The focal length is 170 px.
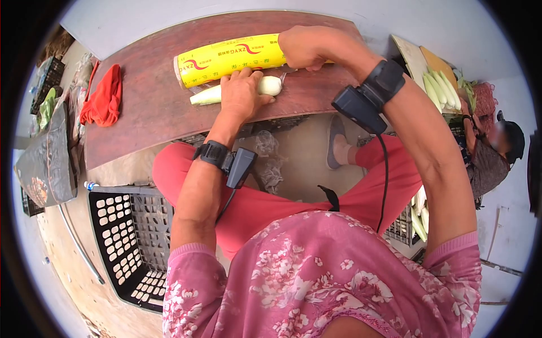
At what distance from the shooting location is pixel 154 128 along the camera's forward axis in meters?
0.329

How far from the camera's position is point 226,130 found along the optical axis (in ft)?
0.900

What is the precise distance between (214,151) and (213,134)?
0.036m

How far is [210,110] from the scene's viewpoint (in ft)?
1.173

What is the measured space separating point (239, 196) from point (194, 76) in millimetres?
271

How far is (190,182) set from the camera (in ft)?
0.811

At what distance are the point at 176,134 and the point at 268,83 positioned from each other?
238 mm

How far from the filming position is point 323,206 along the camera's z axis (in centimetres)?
39.0

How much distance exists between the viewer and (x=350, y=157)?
1.977ft

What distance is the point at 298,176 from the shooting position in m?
0.692

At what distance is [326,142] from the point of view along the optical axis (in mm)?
705

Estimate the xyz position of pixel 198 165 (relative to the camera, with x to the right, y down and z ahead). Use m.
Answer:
(-0.126, -0.014, 0.257)

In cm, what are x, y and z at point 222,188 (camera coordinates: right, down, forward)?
(-9.3, 2.5, 28.3)

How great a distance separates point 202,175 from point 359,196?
339 millimetres

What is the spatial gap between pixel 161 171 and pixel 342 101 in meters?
0.302

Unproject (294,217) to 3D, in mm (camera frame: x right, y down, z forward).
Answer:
(34, 85, 333)

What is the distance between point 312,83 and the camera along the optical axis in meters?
0.400

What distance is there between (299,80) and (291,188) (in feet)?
1.386
